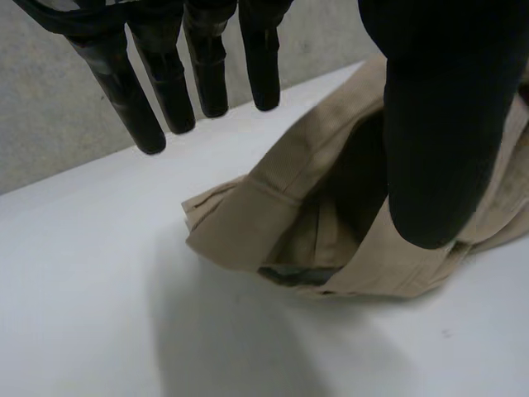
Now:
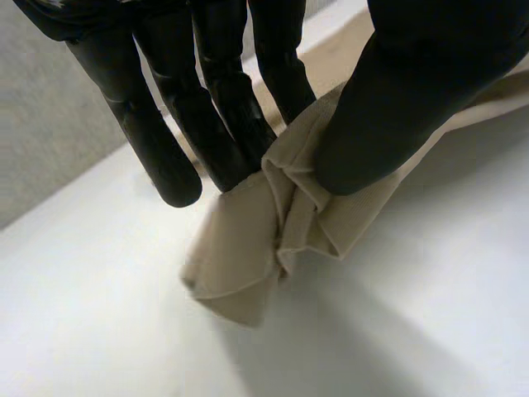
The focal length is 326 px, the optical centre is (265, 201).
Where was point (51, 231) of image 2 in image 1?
[26, 216]
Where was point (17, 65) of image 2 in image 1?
[47, 43]
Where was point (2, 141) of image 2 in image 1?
[8, 112]
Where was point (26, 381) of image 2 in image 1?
out of view
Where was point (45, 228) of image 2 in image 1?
[21, 211]
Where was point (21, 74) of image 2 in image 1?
[47, 53]
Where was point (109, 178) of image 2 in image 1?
[105, 175]
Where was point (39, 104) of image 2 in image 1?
[57, 86]
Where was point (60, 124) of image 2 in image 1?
[73, 110]
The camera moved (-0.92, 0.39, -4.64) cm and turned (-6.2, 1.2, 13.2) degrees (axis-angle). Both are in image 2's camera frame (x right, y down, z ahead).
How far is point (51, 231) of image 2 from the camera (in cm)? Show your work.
Same point in image 1: (26, 216)
Lens distortion: small
Corrected for the turn = (26, 216) rotated by (6.2, -1.2, -13.2) degrees = (23, 236)
Shift in x = 23 - 51 = -28 px
Pixels from centre = 23 - 265 = -242 px
Depth = (focal length * move right - pixels from centre * move ahead) / shift = (326 * (-0.92) - (-242) * (-4.64)) / (-28) = (-299.92 - 1122.88) / (-28) = -1422.8 / (-28) = 50.8 cm
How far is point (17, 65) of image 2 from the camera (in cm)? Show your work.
Same point in image 1: (47, 43)
Lens distortion: small
Corrected for the turn = (47, 43) rotated by (6.2, -1.2, -13.2) degrees = (-12, 54)
Shift in x = -12 - 17 = -29 px
Pixels from centre = -12 - 265 = -277 px
Depth = (focal length * move right - pixels from centre * move ahead) / shift = (326 * (-0.92) - (-277) * (-4.64)) / (-29) = (-299.92 - 1285.28) / (-29) = -1585.2 / (-29) = 54.7 cm
